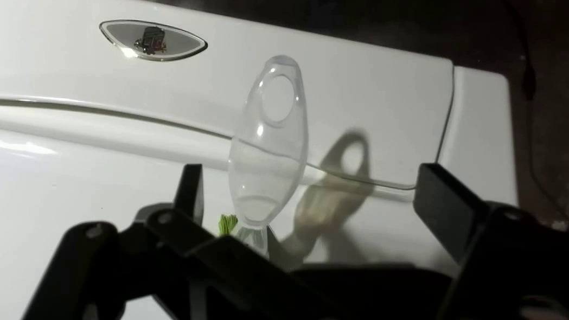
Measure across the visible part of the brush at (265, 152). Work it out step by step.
Actual size ≈ 6.5 cm
Opposite edges: (232, 140), (305, 167)
Apparent size = √((305 − 232)² + (167 − 140)²) = 78 px
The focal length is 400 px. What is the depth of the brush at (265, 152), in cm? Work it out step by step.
Depth = focal length × actual size / apparent size = 400 × 6.5 / 78 = 33.3 cm
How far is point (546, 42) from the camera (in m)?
1.222
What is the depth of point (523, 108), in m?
1.239
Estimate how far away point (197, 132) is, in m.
0.326
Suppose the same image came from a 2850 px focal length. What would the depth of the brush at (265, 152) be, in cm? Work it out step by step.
Depth = focal length × actual size / apparent size = 2850 × 6.5 / 78 = 237.5 cm
